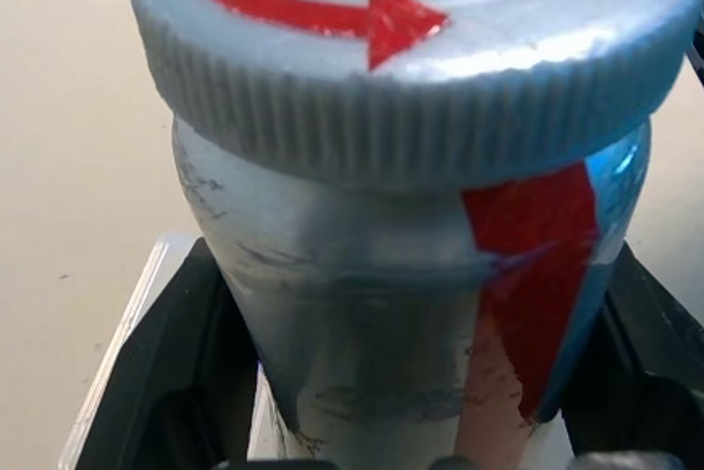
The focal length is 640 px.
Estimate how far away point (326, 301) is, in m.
0.07
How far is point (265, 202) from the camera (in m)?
0.07
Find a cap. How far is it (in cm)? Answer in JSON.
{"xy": [454, 12], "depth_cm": 5.8}
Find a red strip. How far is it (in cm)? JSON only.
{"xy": [536, 222], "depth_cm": 6.5}
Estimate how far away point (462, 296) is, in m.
0.07
